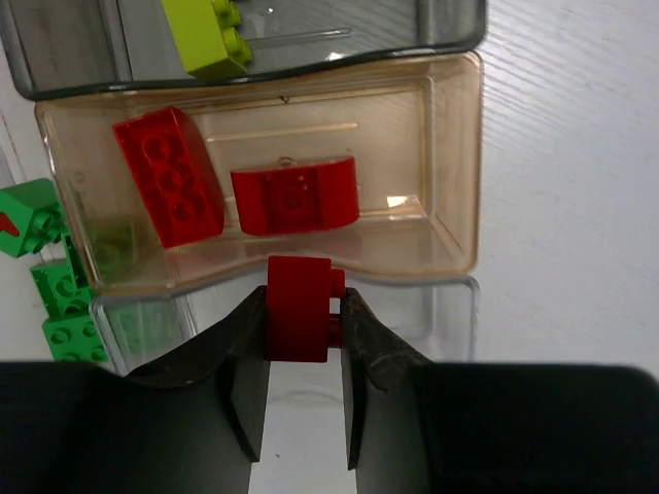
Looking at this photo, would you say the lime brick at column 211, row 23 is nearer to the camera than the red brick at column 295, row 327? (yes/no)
no
